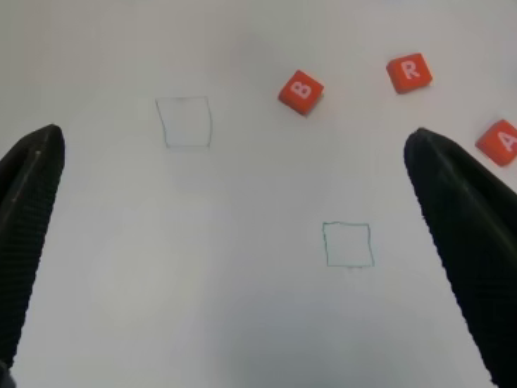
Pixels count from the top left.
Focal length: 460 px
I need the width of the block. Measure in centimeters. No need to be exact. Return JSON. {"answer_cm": 3}
